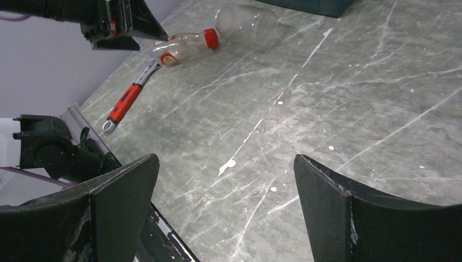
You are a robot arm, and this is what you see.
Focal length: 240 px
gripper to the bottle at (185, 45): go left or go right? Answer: Left
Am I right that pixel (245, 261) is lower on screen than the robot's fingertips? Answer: Yes
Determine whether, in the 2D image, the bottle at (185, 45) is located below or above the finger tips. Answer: Above
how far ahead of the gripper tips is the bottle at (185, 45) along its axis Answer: Around 39.7 cm
